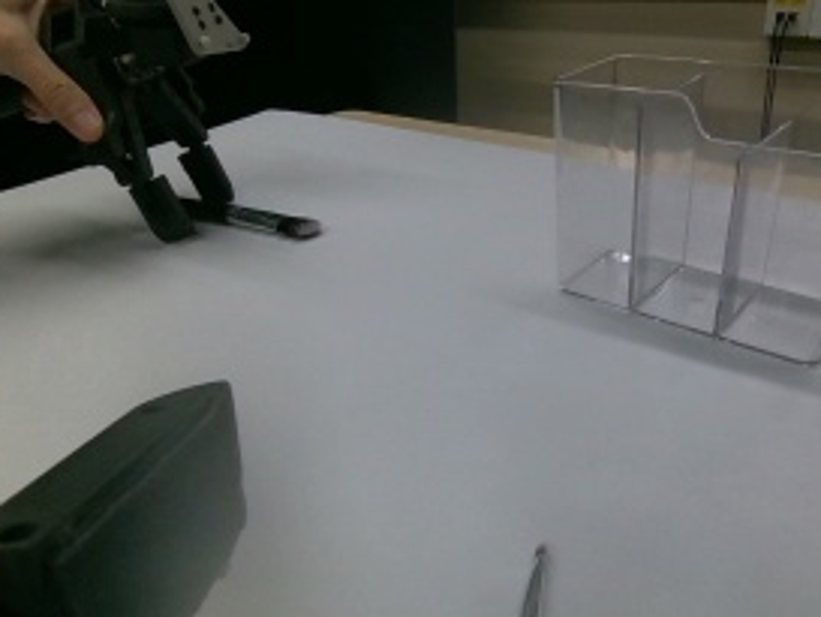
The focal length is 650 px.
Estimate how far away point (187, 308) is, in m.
0.338
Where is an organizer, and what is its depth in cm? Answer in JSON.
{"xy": [726, 158], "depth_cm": 24.1}
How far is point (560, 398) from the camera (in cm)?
25.8
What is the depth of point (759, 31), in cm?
132.5
